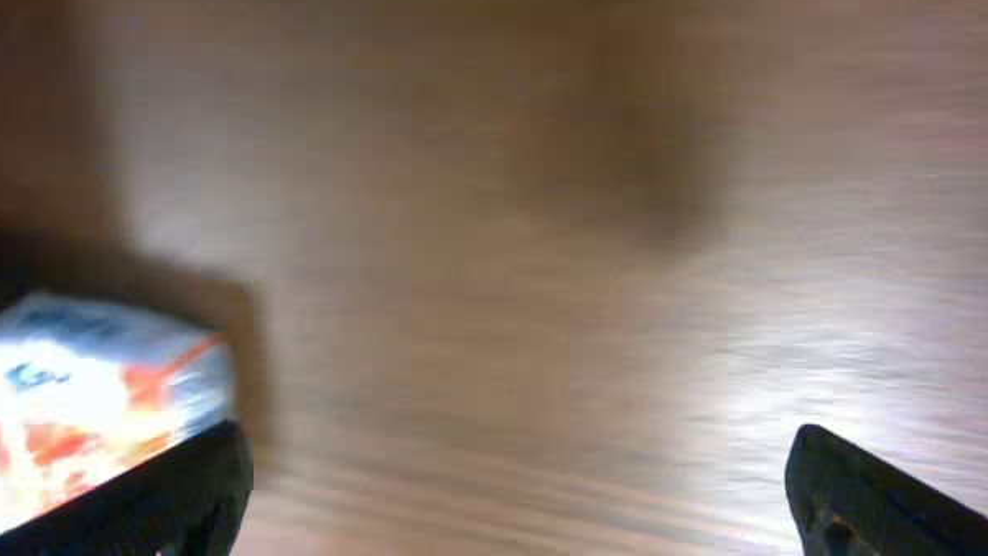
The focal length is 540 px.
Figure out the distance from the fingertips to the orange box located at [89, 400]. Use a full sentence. The orange box located at [89, 400] lies roughly 113 mm from the fingertips.
